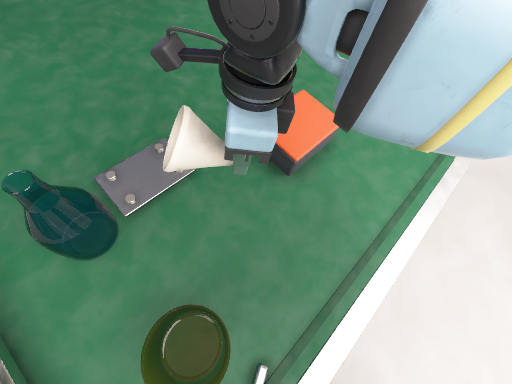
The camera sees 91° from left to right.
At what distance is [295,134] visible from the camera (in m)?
0.496

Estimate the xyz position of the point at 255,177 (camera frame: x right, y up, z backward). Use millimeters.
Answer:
(-1, 30, -512)

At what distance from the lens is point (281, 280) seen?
16.84 inches

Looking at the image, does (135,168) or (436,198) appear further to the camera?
(436,198)

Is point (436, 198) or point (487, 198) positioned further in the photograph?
point (487, 198)

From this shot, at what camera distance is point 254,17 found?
157 mm

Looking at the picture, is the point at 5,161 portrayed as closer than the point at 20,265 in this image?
No

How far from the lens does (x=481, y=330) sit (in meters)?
1.311

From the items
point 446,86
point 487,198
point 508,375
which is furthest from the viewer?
point 487,198

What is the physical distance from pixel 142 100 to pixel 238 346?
51.9 cm

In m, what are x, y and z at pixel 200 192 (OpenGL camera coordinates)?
(-0.105, -0.001, -0.477)

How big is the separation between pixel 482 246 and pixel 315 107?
5.580ft

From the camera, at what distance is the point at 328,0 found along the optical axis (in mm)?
137

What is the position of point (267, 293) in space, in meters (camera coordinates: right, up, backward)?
(0.019, -0.167, -0.415)

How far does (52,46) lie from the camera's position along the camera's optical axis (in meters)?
0.584

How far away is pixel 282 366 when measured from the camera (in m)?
0.369

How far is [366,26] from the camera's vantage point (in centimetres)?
12.6

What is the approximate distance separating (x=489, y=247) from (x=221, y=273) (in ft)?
6.214

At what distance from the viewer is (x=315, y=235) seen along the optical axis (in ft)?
1.560

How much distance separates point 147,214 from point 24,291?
194mm

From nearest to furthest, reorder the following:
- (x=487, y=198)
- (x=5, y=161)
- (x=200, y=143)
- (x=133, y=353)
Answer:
(x=200, y=143), (x=133, y=353), (x=5, y=161), (x=487, y=198)

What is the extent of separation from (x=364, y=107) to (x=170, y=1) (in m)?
0.842

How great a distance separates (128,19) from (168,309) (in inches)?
28.79
